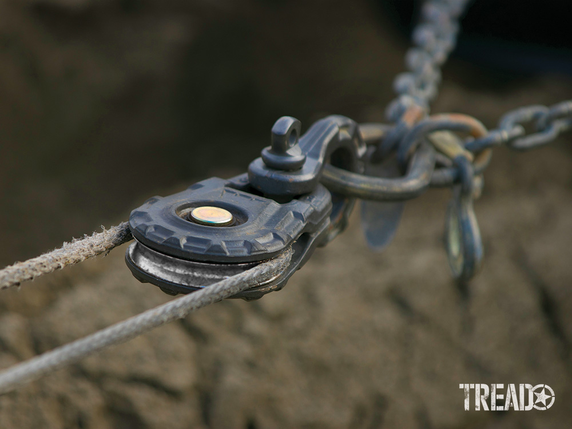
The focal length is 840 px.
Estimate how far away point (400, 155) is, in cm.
67.2
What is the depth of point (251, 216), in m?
0.52
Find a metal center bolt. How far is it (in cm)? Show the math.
Location: (211, 216)
Opposite edges: (190, 214), (234, 219)
Size in pixels = √((234 - 190)² + (219 - 214)²) = 44 px
Physical size ≈ 2.7 cm
Distance from the camera = focal length · physical size / size in pixels = 840 · 2.7 / 44 = 51.5 cm
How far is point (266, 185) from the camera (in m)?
0.55
